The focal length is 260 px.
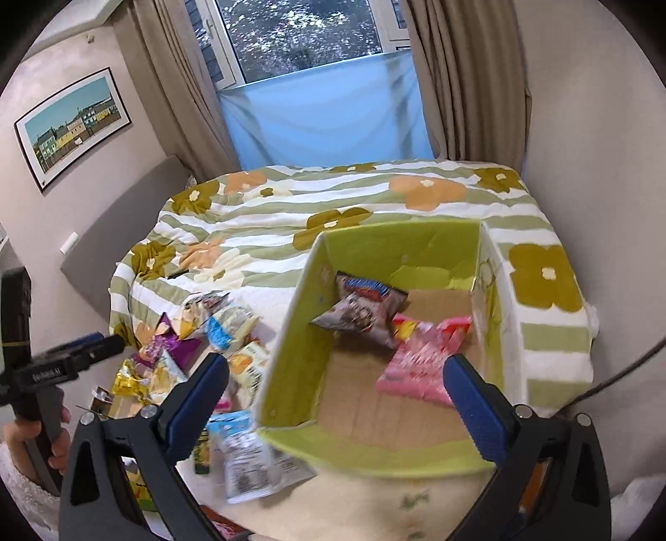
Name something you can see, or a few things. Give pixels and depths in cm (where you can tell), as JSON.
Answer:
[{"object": "wall", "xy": [604, 145]}, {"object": "window", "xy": [308, 37]}, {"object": "flowered green-striped blanket", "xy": [374, 196], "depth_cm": 94.3}, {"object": "green cardboard box", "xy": [395, 246], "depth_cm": 38.1}, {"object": "dark cartoon-printed packet", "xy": [362, 308], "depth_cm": 32.6}, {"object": "pink packet", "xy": [421, 358], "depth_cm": 27.9}]

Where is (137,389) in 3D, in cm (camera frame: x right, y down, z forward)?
(-39.5, 20.9, 36.3)

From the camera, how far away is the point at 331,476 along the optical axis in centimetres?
26.3

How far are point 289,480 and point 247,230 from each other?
3.317ft

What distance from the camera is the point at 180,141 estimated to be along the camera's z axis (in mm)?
1283

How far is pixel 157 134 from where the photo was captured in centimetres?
123.3

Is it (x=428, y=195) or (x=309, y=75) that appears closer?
(x=428, y=195)

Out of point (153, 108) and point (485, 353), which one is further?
point (153, 108)

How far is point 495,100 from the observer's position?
833 millimetres

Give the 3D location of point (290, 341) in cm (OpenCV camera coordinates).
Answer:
(-5.2, 6.7, 29.4)

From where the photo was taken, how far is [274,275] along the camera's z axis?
2.718 feet

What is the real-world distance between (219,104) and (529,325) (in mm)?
1912

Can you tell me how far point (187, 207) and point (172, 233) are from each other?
201 mm

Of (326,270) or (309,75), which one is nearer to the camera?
(326,270)

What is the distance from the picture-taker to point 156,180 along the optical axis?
1242 mm

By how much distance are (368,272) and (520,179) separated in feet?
3.50

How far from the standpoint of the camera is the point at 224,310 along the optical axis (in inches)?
16.24

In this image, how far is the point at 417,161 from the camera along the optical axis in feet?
3.77
